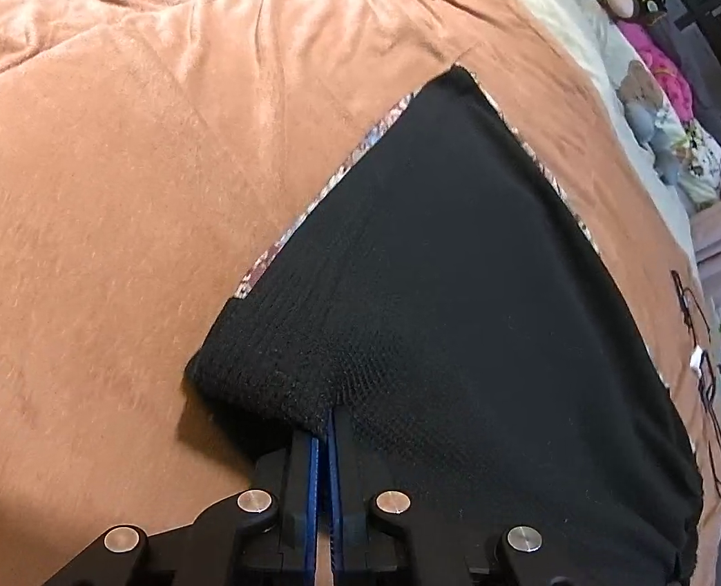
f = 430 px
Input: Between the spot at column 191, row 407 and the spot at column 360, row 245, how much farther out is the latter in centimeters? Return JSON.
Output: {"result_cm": 5.2}
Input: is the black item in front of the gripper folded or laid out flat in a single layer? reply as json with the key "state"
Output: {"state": "folded"}
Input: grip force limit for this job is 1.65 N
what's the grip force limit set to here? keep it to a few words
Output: 1.65 N
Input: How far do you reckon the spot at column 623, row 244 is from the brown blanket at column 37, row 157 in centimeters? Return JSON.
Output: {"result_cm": 53.6}
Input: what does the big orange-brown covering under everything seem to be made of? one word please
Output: fabric
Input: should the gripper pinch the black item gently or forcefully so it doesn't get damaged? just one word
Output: gently
